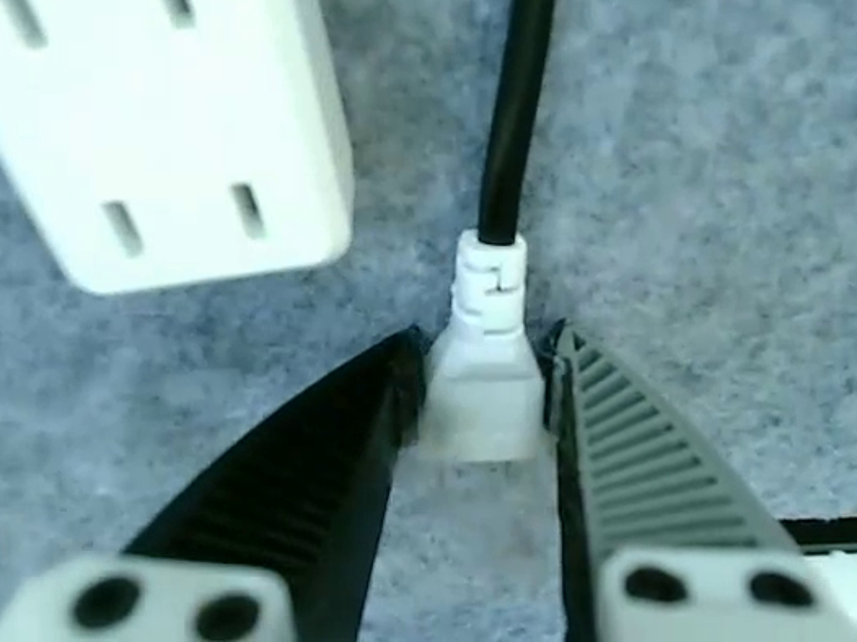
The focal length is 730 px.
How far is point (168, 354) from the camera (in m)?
0.110
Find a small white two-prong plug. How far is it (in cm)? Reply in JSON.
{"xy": [483, 400], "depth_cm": 11.4}
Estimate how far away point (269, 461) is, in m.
0.095
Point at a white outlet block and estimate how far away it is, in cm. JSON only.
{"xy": [150, 56], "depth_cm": 6.2}
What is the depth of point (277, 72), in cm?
6.4
